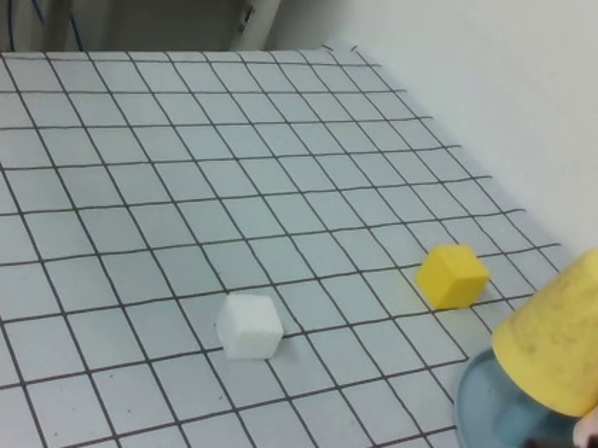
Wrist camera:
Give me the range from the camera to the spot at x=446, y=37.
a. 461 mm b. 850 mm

b.

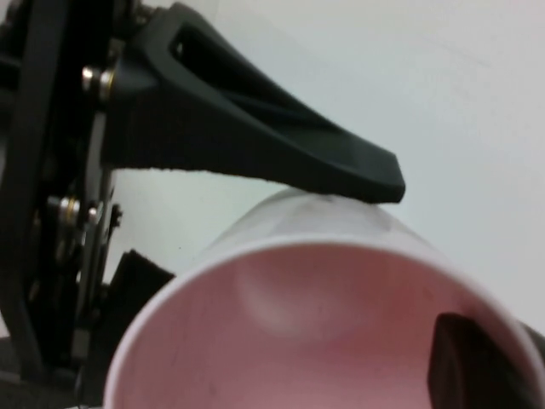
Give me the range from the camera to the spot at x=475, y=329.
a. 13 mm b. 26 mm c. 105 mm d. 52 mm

c.

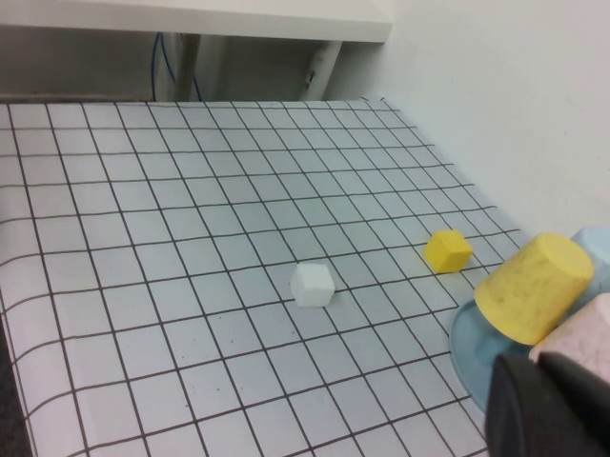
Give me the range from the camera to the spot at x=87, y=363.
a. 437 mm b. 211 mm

a.

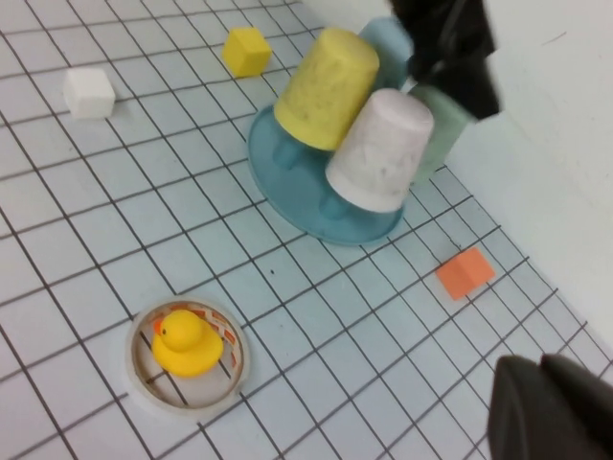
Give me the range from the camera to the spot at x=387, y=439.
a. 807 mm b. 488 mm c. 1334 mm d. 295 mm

b.

